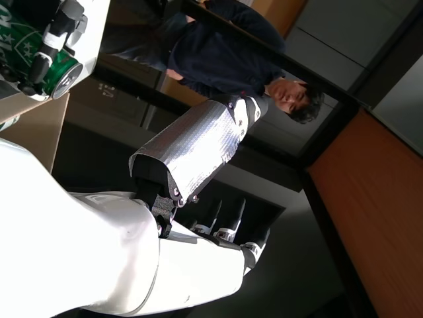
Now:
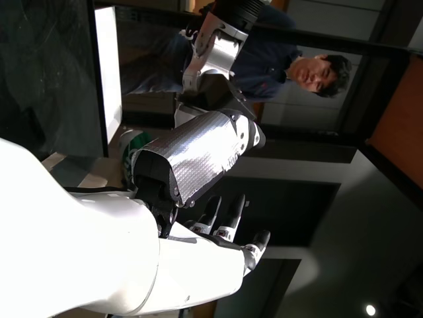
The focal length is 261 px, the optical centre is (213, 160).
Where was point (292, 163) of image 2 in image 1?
[248, 175]
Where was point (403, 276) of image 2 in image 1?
[313, 307]
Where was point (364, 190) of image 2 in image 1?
[304, 220]
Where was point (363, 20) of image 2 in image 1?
[349, 70]
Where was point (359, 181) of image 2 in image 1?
[302, 211]
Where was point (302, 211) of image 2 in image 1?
[244, 222]
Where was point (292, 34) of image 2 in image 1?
[270, 51]
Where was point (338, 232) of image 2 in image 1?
[269, 252]
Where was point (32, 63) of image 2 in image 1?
out of view
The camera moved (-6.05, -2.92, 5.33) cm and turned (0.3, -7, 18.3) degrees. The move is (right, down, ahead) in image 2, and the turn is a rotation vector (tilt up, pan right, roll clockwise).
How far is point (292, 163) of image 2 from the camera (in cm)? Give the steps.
In image 1: (248, 175)
Lens distortion: small
With the camera's turn undone = (248, 175) rotated by (-0.3, 7, -18.3) degrees = (284, 160)
Disparity in x = 284 − 292 = -8 px, too small to triangulate
Estimated depth ≈ 254.4 cm
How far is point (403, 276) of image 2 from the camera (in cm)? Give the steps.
In image 1: (313, 307)
Lens distortion: small
With the camera's turn undone = (313, 307) rotated by (-0.3, 7, -18.3) degrees = (397, 272)
Disparity in x = 397 − 403 = -6 px, too small to triangulate
Estimated depth ≈ 405.8 cm
